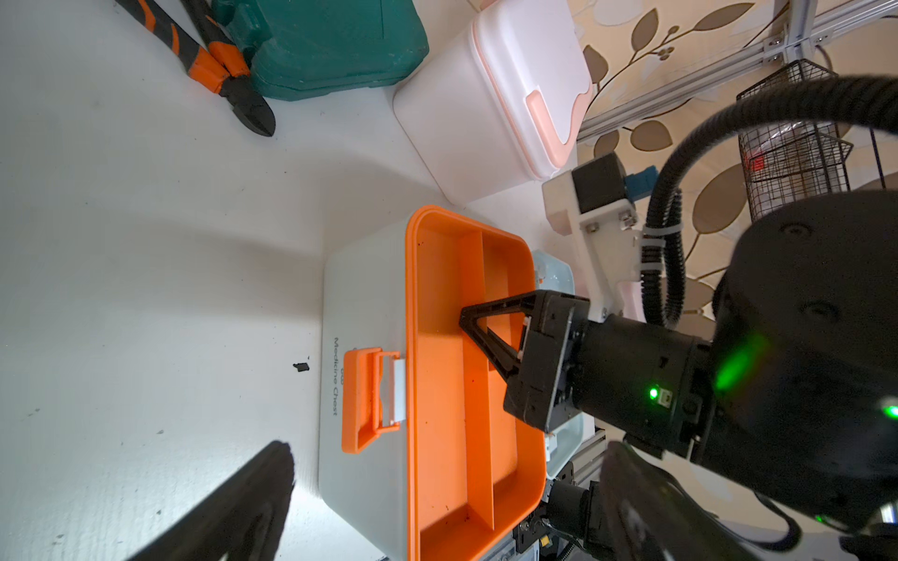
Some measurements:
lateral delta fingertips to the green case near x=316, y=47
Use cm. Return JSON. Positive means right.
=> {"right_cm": -10.2}
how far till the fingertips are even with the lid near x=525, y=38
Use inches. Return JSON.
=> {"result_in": 11.0}
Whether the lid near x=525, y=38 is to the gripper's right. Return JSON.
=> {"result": true}
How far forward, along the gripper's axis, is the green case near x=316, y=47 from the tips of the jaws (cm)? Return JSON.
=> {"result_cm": 23.0}
